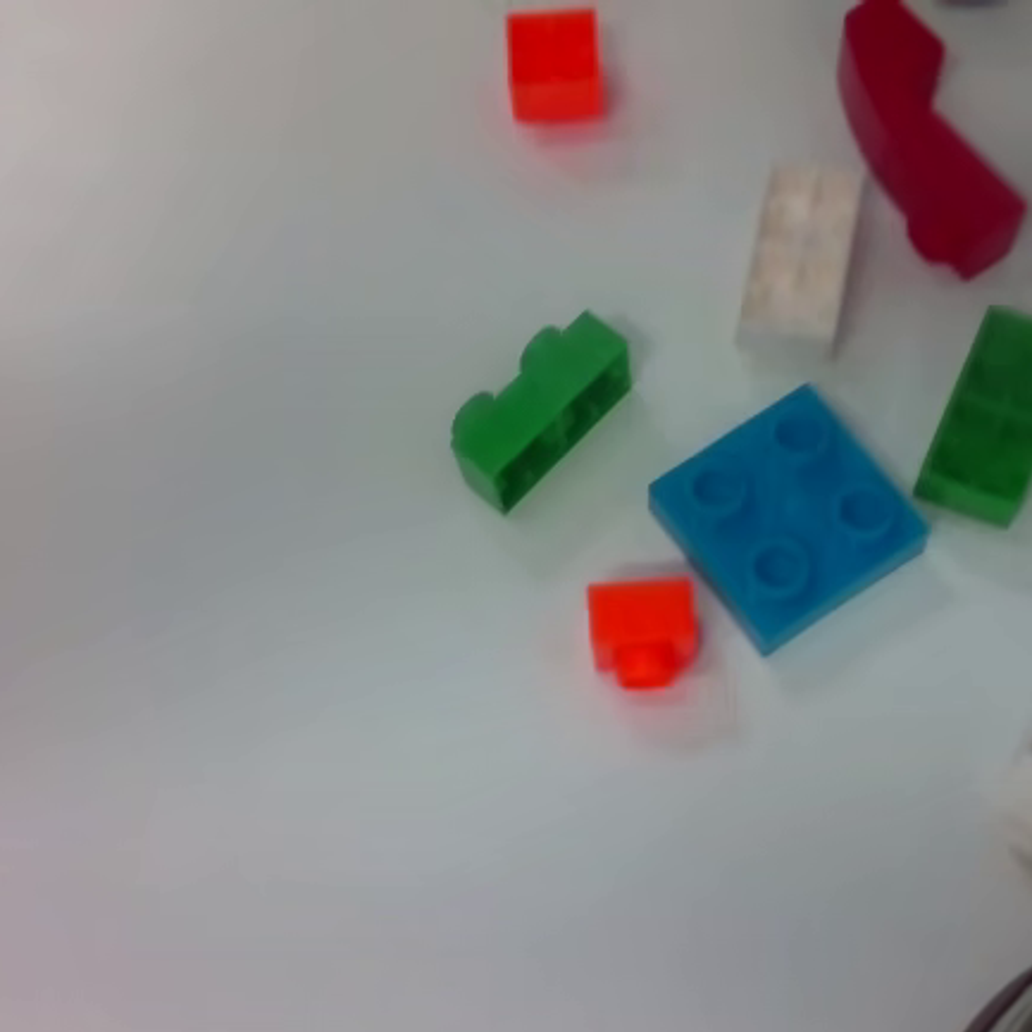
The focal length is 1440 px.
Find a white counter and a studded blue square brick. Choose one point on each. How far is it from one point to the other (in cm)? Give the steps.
White counter: pixel (187, 835), depth: about 21.2 cm
Studded blue square brick: pixel (792, 516), depth: about 21.1 cm
Offset across the image: about 10.0 cm
Depth offset = 21.2 - 21.1 = 0.1 cm
Straight-line distance = sqrt(offset across the image^2 + depth offset^2) = sqrt(10.0^2 + 0.1^2) = 10.0 cm
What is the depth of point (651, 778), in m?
0.211
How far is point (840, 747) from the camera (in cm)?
21.1
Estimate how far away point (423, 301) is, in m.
0.241
